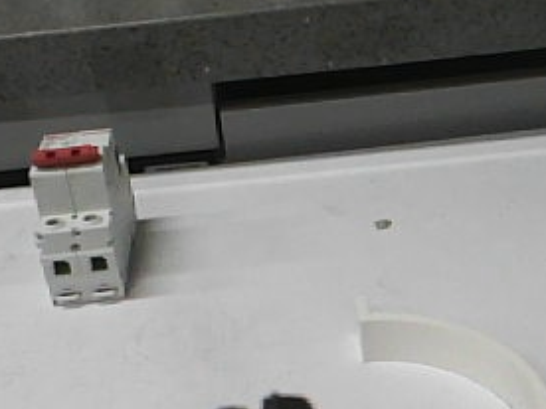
What's the camera's distance to the spot at pixel [370, 54]? (Unit: meters) The spot at pixel [370, 54] sits about 0.536 m away.
What's the camera's distance to the spot at pixel [406, 228]? (Unit: meters) The spot at pixel [406, 228] sits about 0.503 m away.
What's the camera's distance to the spot at pixel [446, 336]? (Unit: meters) The spot at pixel [446, 336] sits about 0.395 m away.
What's the camera's distance to the spot at pixel [210, 129]? (Unit: meters) The spot at pixel [210, 129] sits about 0.576 m away.
What's the camera's distance to the spot at pixel [461, 8]? (Unit: meters) The spot at pixel [461, 8] sits about 0.525 m away.
What's the camera's distance to the spot at pixel [70, 95]? (Unit: meters) The spot at pixel [70, 95] sits about 0.551 m away.
Let me know the depth of the spot at pixel [428, 46]. (Unit: meters) The spot at pixel [428, 46] sits about 0.535 m away.
